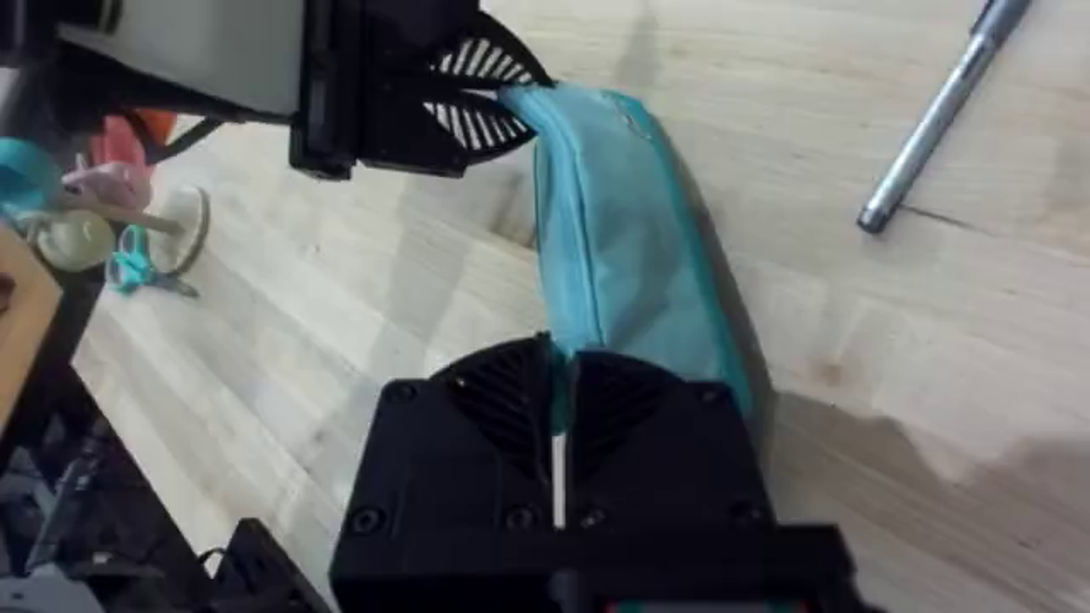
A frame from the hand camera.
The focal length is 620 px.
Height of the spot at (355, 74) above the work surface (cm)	15.5
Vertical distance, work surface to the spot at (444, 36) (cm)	12.8
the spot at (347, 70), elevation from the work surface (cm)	16.0
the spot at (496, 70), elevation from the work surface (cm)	9.5
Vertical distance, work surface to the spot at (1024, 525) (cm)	0.0
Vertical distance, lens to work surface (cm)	31.7
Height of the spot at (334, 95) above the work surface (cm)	16.3
